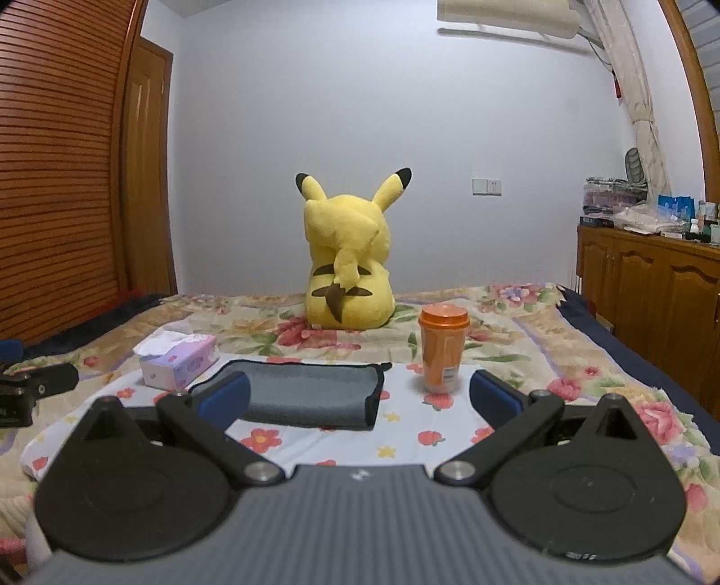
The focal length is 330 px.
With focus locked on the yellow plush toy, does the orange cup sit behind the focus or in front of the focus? In front of the focus
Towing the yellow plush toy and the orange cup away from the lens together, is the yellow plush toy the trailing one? No
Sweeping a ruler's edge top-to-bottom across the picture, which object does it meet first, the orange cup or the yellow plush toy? The yellow plush toy
